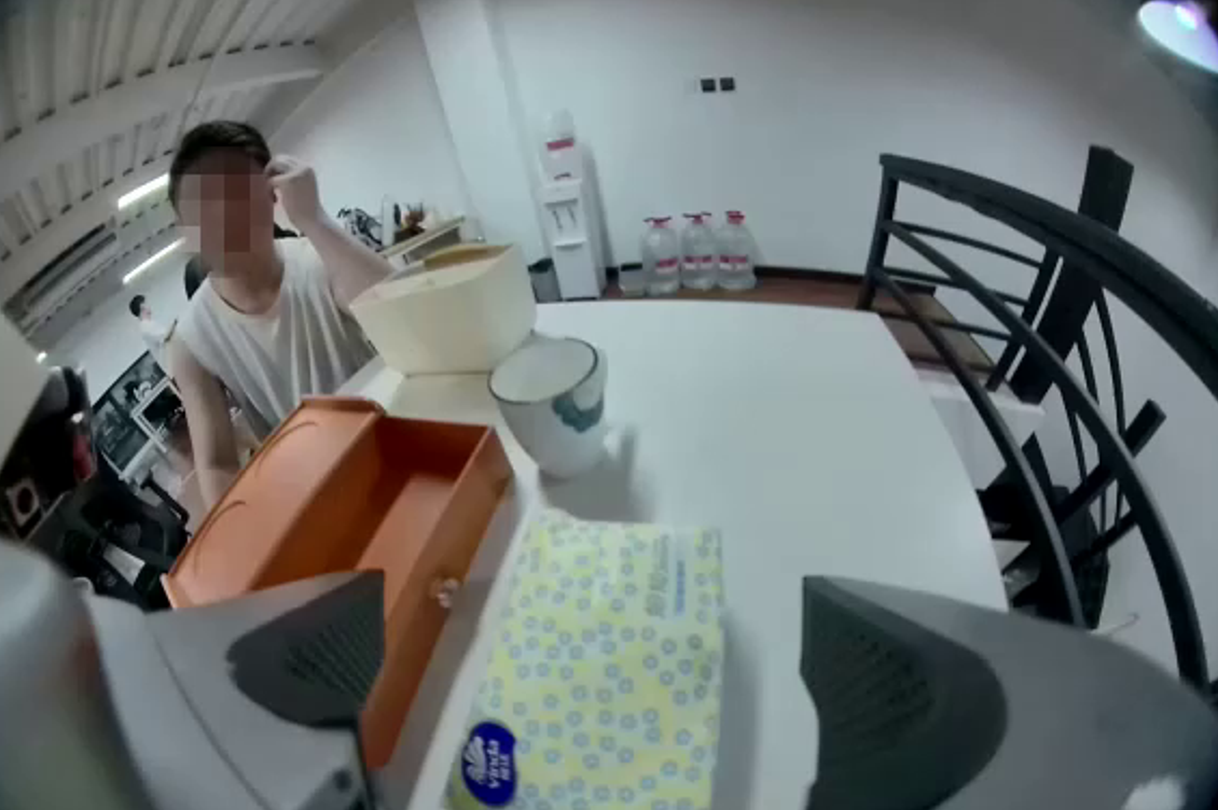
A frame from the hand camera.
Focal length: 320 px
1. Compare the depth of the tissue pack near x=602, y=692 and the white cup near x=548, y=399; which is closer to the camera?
Looks like the tissue pack.
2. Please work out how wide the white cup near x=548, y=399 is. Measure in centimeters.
Maybe 7.1 cm.
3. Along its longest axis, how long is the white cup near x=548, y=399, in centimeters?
close to 10.5 cm
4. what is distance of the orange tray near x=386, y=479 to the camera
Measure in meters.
Depth: 0.268 m.
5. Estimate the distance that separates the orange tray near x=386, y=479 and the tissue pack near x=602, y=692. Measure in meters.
I'd say 0.254 m.
